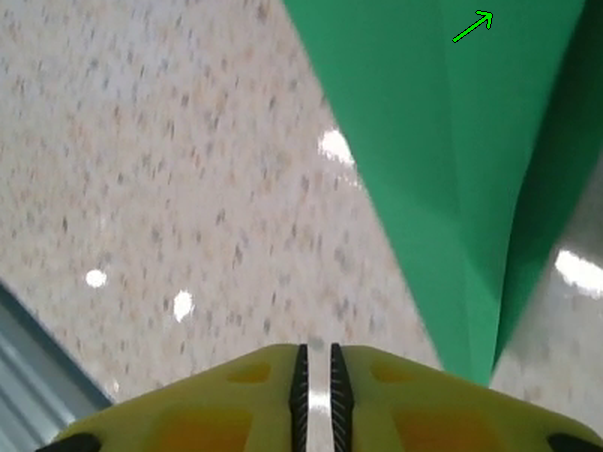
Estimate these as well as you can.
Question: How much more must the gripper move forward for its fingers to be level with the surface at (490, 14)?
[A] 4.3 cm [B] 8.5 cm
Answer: [A] 4.3 cm

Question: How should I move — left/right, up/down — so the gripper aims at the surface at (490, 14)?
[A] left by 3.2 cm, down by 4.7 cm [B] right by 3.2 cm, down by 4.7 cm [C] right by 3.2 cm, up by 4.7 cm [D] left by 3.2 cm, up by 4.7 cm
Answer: [C] right by 3.2 cm, up by 4.7 cm

